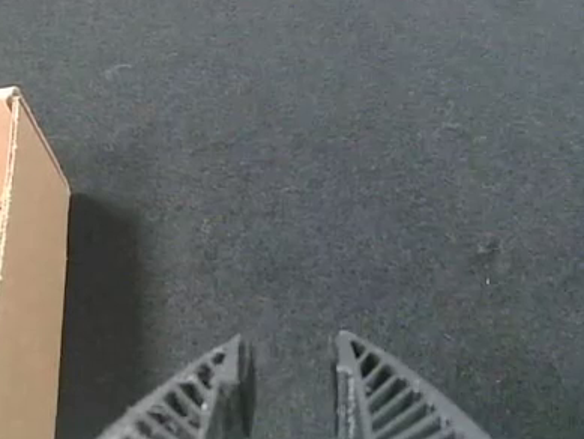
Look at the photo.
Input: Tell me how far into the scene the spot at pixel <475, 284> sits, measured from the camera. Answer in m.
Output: 0.232 m, roughly.
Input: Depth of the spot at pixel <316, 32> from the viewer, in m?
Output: It's roughly 0.335 m from the lens.
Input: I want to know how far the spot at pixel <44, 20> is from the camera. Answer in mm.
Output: I'd estimate 372 mm.
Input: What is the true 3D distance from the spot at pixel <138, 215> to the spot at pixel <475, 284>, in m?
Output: Close to 0.133 m.
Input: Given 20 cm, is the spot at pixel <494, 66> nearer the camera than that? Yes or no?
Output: No
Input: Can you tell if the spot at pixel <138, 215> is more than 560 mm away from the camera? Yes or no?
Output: No
